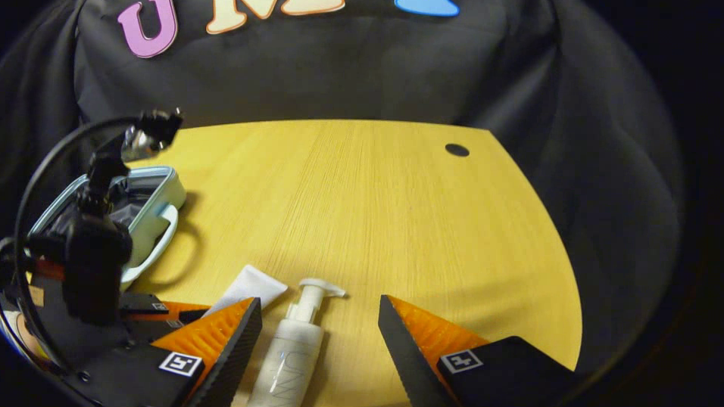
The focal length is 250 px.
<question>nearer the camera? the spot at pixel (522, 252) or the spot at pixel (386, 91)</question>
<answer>the spot at pixel (522, 252)</answer>
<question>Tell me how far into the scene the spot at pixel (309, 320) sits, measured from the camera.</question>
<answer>205 mm</answer>
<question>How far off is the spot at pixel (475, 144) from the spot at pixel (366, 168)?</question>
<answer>331 mm</answer>
